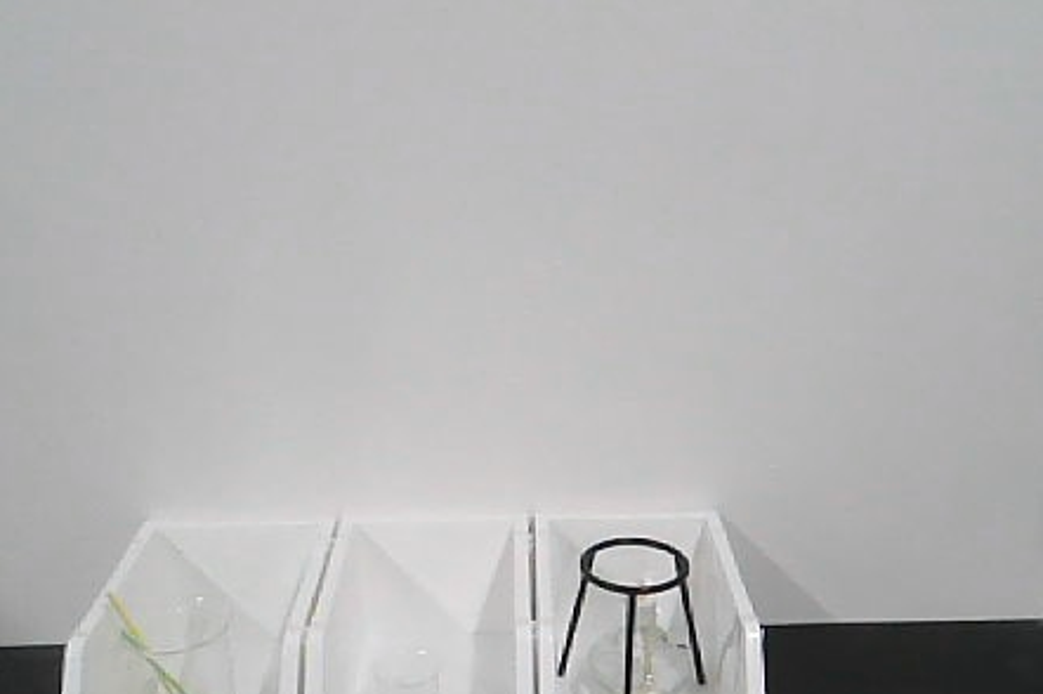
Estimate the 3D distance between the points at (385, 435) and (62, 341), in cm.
25.6
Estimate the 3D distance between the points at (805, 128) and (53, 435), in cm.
62.8
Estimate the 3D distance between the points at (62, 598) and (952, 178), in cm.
79.3
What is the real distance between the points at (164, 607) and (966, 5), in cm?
76.2
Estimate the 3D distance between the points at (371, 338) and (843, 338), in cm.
36.7
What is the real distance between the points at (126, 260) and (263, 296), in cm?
10.4
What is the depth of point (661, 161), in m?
0.85
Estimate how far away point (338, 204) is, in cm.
85.3
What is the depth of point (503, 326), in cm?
89.9
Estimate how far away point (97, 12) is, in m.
0.80
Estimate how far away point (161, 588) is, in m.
0.94
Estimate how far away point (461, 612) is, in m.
0.98
